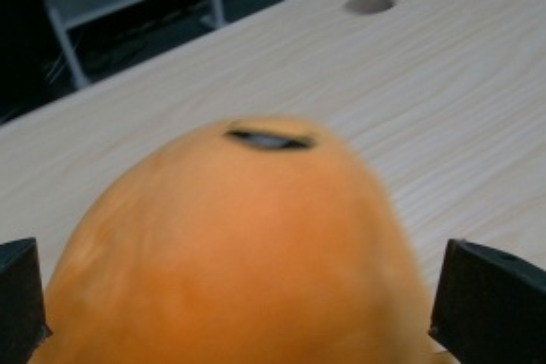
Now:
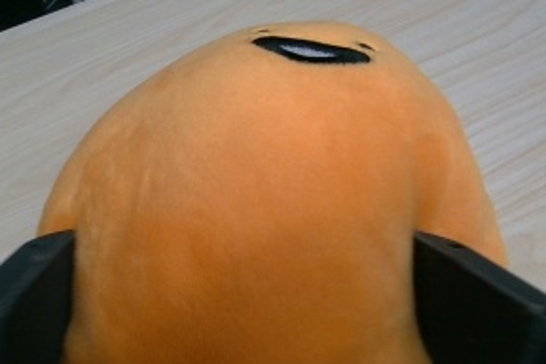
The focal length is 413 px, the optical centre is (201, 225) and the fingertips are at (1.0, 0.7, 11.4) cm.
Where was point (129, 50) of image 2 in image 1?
[122, 131]
